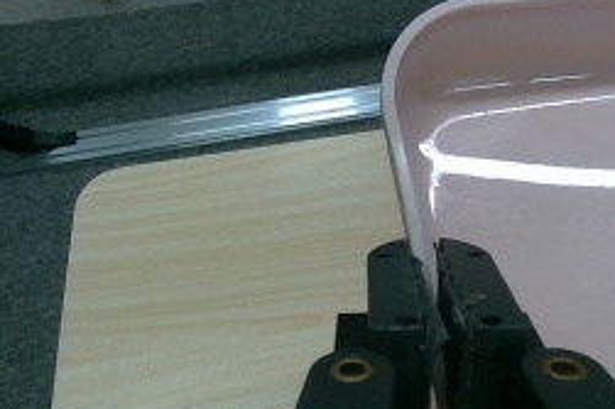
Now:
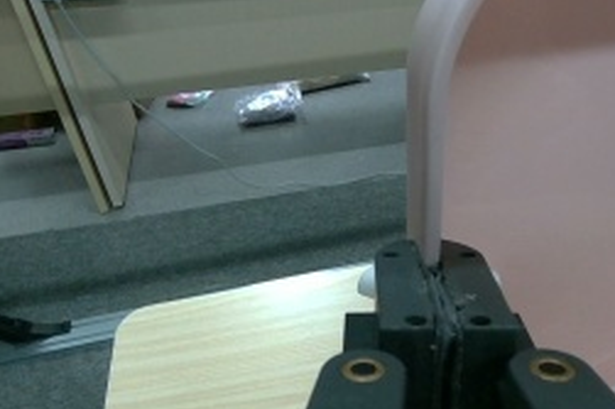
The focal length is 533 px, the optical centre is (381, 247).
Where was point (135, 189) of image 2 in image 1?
out of view
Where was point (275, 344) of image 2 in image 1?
[288, 237]
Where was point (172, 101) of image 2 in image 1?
out of view
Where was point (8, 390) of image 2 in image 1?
[20, 202]
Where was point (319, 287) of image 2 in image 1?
[350, 155]
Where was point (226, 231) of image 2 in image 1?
[242, 33]
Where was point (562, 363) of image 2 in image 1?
on the gripper
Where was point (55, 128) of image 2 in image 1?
out of view
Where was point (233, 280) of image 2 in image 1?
[251, 93]
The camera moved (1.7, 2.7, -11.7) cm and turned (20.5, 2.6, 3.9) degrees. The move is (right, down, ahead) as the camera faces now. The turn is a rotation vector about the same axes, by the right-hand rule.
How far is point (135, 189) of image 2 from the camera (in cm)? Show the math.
Match in image 1: out of view, so can't triangulate
Depth ≈ 156.8 cm
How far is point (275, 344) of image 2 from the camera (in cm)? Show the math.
Match in image 1: (288, 237)
Lens distortion: small
Without the rotation = (288, 237) rotated by (-20.5, -2.6, -3.9) degrees = (262, 444)
Disparity in y = 444 − 344 = 100 px
Pixels from centre = 444 − 247 = 197 px
Depth = (focal length × move down − pixels from centre × move ahead) / disparity = (533 × 2.7 − 197 × (-11.7)) / 100 = (1439.1 − (-2304.9)) / 100 = 3744 / 100 = 37.4 cm
